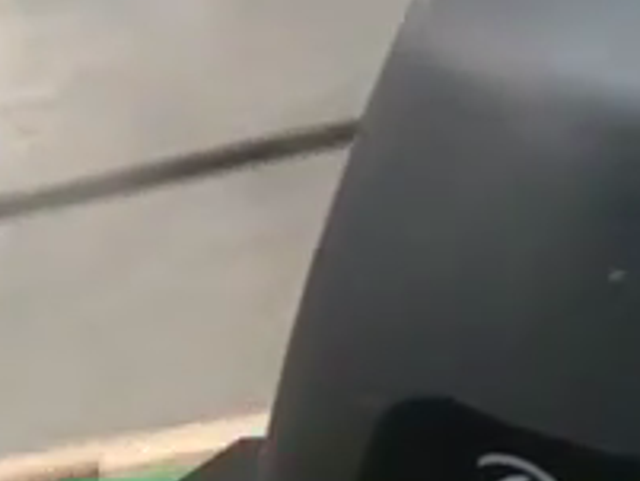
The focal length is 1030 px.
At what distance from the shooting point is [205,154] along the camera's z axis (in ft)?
6.620

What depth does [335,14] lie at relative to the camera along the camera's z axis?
2292 mm

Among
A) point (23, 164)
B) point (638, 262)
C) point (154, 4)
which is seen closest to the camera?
point (638, 262)

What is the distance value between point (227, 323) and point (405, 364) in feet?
5.217

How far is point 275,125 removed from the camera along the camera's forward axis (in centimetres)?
201.9

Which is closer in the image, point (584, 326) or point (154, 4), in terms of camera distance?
point (584, 326)

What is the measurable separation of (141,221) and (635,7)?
1.877m

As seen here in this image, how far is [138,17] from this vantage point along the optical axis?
2.517 m

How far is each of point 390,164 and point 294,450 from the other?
0.021 meters

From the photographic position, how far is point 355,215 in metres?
0.067

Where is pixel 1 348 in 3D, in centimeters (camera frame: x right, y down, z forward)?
(-52.0, 18.1, 174.4)

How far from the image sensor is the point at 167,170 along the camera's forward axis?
2015 mm

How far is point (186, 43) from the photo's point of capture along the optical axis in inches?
93.02

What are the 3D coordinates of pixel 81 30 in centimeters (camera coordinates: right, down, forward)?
(-56.3, -49.8, 255.0)

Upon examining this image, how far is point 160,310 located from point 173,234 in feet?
0.616

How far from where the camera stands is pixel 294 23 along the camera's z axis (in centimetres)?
230.2

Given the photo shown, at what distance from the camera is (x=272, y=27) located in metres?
2.315

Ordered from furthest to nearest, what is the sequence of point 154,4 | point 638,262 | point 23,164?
point 154,4, point 23,164, point 638,262

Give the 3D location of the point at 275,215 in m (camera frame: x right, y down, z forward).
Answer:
(-0.073, -0.042, 1.811)

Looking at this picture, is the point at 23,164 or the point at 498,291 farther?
the point at 23,164

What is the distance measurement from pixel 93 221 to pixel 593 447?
1.937m

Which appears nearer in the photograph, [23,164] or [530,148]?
[530,148]
